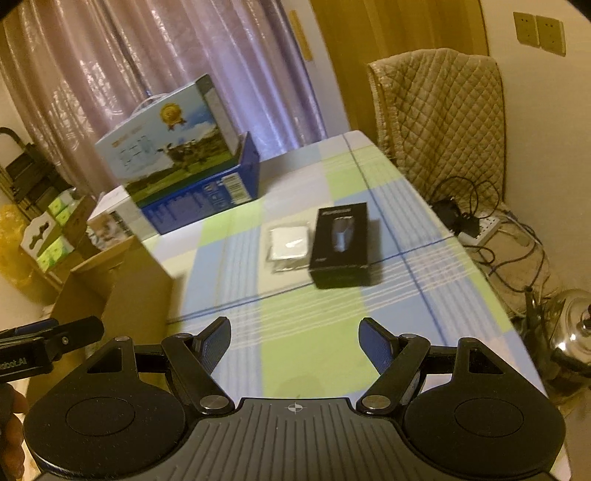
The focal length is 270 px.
farther object (the open cardboard box at column 122, row 292 | the milk carton at column 166, row 137): the milk carton
estimated depth of the checked tablecloth at column 314, row 333: 0.35 metres
dist the open cardboard box at column 122, row 292 to the quilt-covered chair at column 440, row 122: 0.83 metres
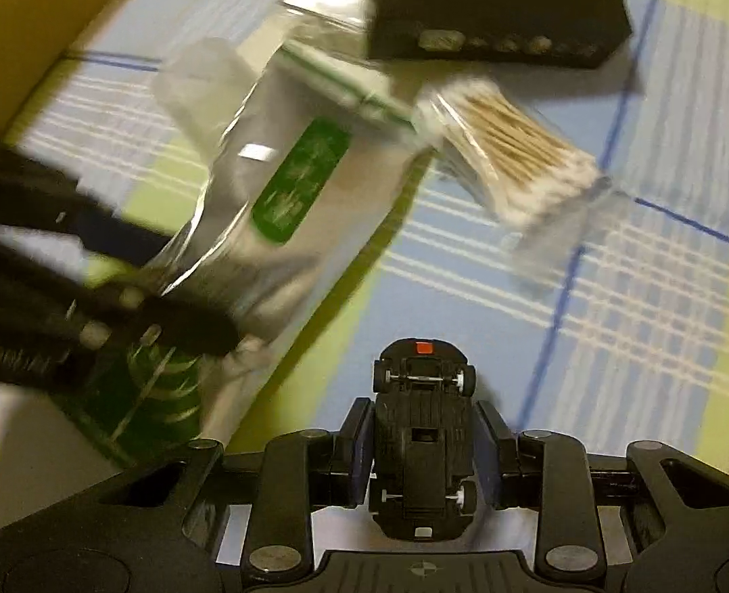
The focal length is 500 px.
farther object (the point at column 107, row 186 | the small black toy car at column 420, row 424): the point at column 107, row 186
estimated depth of the point at column 379, row 233: 0.22 metres
dist the point at column 721, row 461 to the small black toy car at column 420, row 424: 0.14 metres
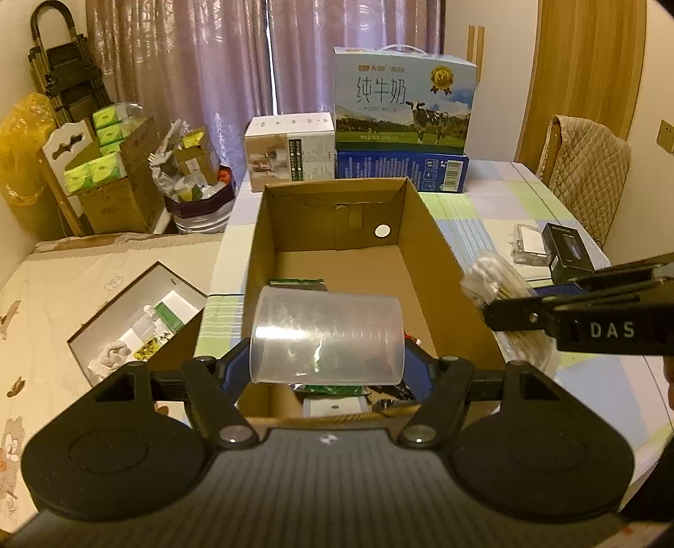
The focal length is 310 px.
farther object (the point at column 520, row 283 | the cardboard box at column 421, row 236): the cardboard box at column 421, row 236
estimated depth of the point at column 150, row 197: 1.08 metres
dist the point at column 535, row 275 to the cardboard box at column 421, row 236: 0.25 metres
